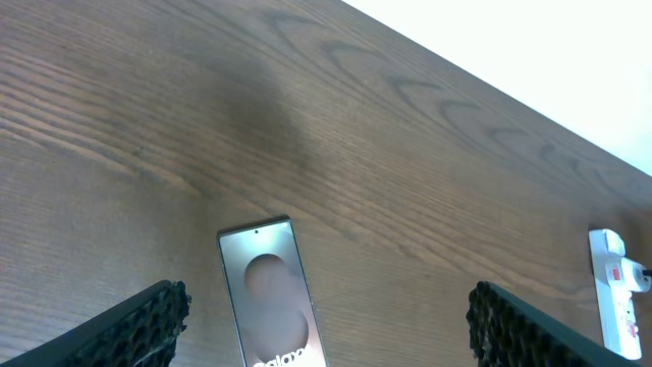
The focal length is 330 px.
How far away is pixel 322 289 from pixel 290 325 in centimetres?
5.1

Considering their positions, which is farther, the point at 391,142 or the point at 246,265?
the point at 391,142

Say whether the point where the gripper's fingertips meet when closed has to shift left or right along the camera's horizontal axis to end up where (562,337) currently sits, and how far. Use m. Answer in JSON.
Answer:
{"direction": "right", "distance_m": 0.047}

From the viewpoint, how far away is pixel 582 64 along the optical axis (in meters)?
0.528

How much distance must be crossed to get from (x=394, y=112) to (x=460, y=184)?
0.476 ft

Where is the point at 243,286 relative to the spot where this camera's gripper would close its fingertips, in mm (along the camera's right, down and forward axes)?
(-80, 64, 219)

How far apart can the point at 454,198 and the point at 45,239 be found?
1.524ft

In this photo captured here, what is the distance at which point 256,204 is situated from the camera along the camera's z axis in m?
0.351

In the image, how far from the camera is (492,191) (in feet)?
1.699

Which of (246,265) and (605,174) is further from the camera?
(605,174)

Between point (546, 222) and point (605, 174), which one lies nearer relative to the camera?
point (546, 222)

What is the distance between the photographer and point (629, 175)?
0.727 m

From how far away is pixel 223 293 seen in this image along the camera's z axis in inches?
12.31

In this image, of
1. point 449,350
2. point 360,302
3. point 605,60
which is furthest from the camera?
point 605,60

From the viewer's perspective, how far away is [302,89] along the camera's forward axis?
419 millimetres

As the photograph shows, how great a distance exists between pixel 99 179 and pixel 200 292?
0.447ft

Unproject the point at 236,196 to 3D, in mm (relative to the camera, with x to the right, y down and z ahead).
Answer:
(-96, 13, 345)

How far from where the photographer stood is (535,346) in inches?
2.71

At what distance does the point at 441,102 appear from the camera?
1.724ft

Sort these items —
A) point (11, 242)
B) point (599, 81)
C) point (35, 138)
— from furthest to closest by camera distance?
point (599, 81) → point (35, 138) → point (11, 242)

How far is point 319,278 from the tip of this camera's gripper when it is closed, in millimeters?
271

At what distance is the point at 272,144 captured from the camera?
379 mm

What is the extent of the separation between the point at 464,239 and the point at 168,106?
1.337 ft

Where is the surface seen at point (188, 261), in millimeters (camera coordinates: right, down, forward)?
(-131, 72, 308)

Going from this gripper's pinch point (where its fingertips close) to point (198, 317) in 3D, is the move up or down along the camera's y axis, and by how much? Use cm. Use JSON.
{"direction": "down", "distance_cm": 8.7}

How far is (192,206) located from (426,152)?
1.062ft

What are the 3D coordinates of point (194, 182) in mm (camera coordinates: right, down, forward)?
(-135, -1, 330)
